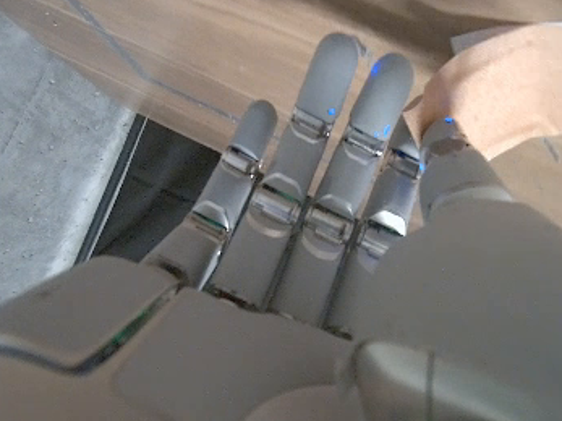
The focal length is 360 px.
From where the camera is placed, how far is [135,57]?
1.314ft

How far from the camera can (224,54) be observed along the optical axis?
11.10 inches

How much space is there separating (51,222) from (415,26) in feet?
2.381

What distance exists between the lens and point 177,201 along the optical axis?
737 millimetres

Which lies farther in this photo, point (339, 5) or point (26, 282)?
point (26, 282)

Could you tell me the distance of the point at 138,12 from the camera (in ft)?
0.946

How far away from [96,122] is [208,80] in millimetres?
452

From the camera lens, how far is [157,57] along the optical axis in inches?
14.32

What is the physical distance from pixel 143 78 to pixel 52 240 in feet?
1.370

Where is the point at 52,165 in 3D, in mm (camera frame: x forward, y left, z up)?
(657, 385, 67)

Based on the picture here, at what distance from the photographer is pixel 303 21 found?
0.634 ft

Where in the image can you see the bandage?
(525, 85)

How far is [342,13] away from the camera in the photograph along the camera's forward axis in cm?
17.2

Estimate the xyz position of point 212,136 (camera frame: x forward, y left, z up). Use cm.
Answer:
(58.4, 10.3, 10.5)

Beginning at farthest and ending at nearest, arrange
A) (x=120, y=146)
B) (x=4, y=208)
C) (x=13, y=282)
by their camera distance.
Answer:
(x=120, y=146)
(x=13, y=282)
(x=4, y=208)

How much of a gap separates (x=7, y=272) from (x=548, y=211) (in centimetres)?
77.8

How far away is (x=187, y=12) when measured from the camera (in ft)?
0.817

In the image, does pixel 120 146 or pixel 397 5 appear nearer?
pixel 397 5
